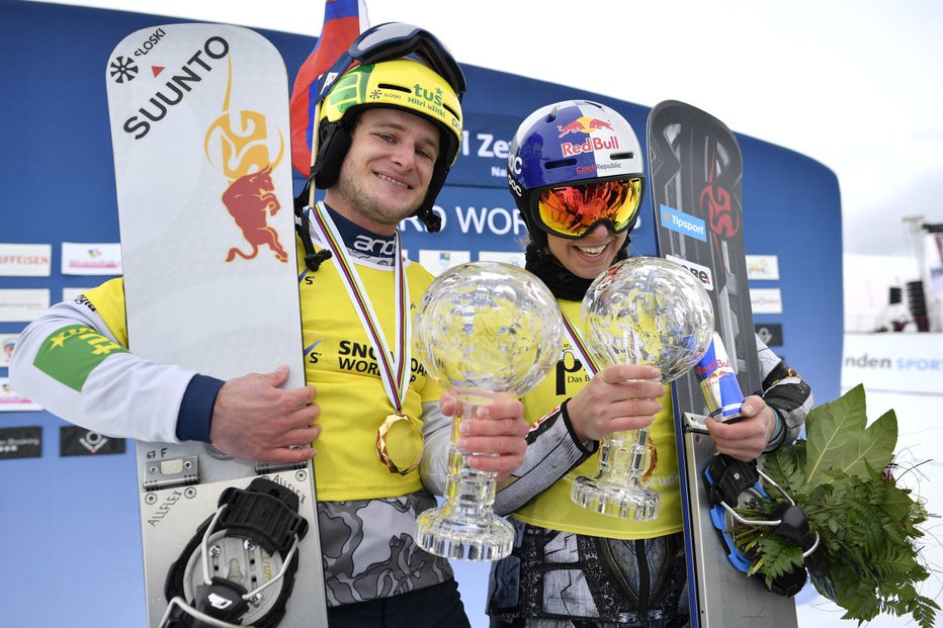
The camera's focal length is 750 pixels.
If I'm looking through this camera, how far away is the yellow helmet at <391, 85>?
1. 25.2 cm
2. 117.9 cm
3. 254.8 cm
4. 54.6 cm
2.
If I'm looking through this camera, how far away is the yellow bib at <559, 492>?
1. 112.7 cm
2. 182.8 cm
1.
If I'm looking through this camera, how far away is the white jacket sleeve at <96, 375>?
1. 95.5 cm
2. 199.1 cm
1.
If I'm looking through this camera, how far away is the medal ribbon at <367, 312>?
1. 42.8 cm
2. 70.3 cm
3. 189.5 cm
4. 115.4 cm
4.
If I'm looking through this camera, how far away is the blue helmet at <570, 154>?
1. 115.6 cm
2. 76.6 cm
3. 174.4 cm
1.
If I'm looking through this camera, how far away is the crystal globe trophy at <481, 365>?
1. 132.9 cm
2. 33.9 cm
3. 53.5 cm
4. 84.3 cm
4.
